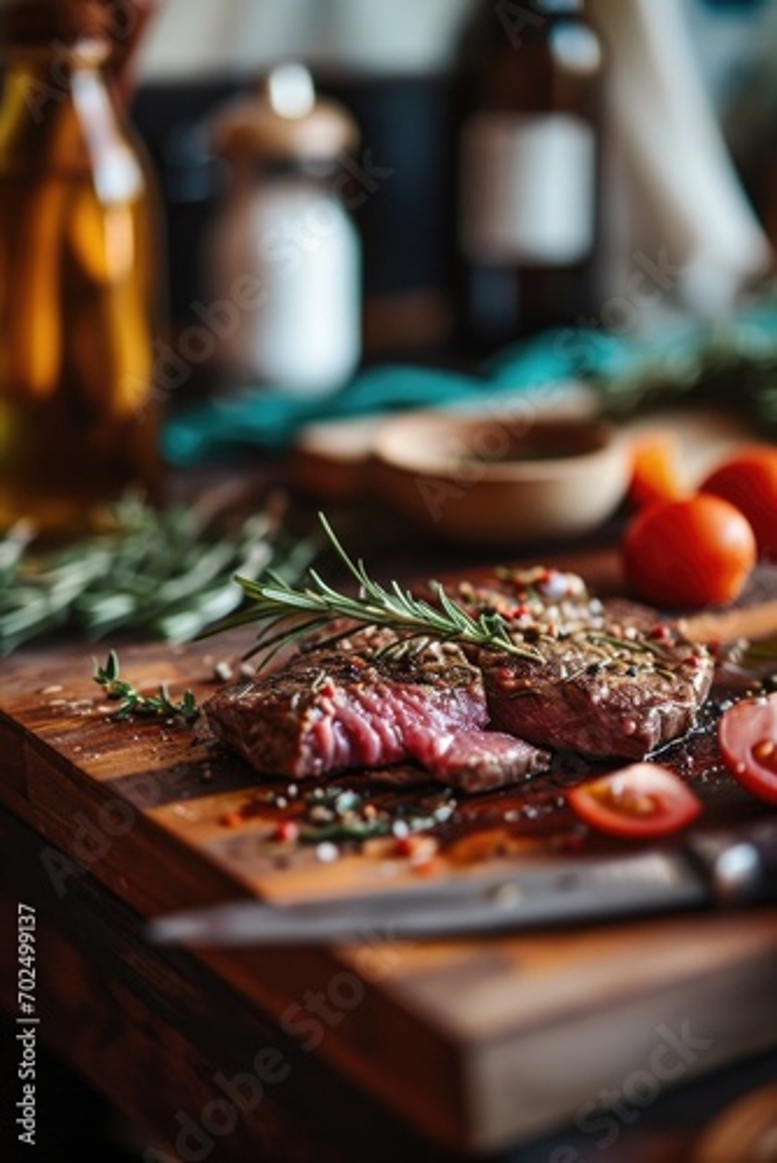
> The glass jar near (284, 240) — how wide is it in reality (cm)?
7.0
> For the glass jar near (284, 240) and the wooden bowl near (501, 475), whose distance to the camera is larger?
glass jar
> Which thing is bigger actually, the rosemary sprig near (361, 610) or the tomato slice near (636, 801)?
rosemary sprig
